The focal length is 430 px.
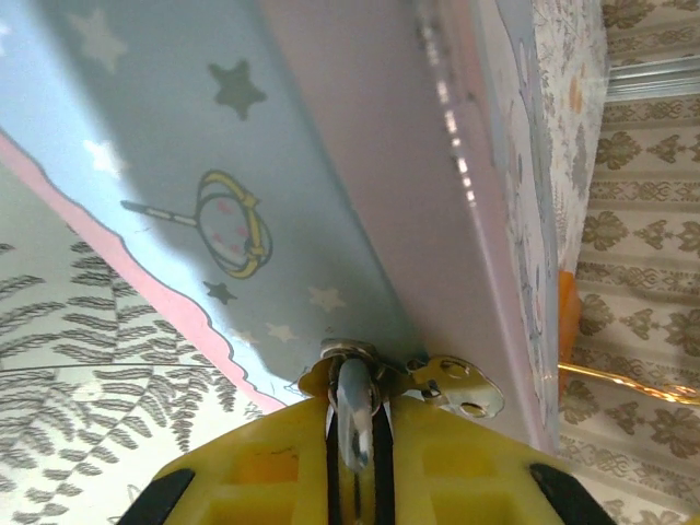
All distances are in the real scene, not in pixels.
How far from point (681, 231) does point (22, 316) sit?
0.791 m

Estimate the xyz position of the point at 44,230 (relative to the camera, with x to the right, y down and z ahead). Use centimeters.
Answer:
(-7.4, -0.8, 10.0)

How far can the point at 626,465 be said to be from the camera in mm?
610

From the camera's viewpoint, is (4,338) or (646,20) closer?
(4,338)

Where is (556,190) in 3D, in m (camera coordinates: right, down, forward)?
(0.236, -0.084, 0.495)

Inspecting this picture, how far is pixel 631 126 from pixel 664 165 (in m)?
0.089

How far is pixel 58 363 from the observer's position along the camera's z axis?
0.349ft

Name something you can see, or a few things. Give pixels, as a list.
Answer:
- padlock (352, 420)
- hasp (458, 385)

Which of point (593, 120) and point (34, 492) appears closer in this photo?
point (34, 492)

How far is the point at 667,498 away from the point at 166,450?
2.324 ft

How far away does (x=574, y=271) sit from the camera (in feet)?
2.148

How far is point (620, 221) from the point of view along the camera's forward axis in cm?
68.9

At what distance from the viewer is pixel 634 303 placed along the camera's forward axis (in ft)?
2.141

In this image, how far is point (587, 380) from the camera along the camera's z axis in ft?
2.173

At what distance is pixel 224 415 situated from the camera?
15.0 centimetres

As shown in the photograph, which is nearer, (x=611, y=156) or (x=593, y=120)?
(x=593, y=120)

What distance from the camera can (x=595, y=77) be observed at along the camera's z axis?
60.5 centimetres
